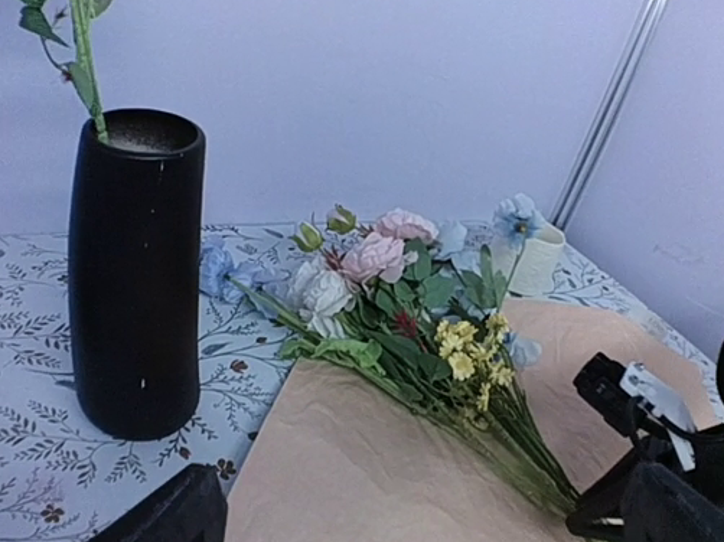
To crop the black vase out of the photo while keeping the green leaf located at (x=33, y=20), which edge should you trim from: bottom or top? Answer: bottom
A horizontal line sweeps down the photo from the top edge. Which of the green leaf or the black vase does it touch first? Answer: the green leaf
